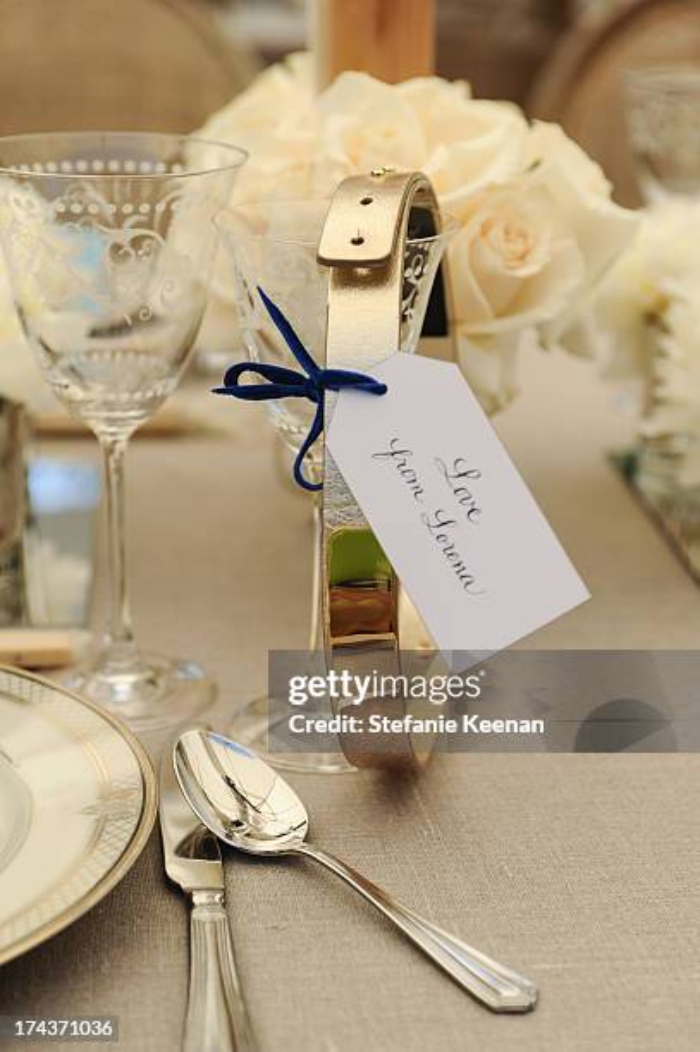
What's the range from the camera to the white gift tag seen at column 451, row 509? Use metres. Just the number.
0.714
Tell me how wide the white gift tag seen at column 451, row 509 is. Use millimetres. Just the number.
49
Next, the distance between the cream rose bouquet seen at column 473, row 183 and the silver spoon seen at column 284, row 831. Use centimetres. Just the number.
29.4
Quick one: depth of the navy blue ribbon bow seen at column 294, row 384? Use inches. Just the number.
28.6
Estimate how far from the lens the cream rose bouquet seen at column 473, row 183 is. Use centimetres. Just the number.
87.7
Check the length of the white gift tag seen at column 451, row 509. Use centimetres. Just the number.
9.9
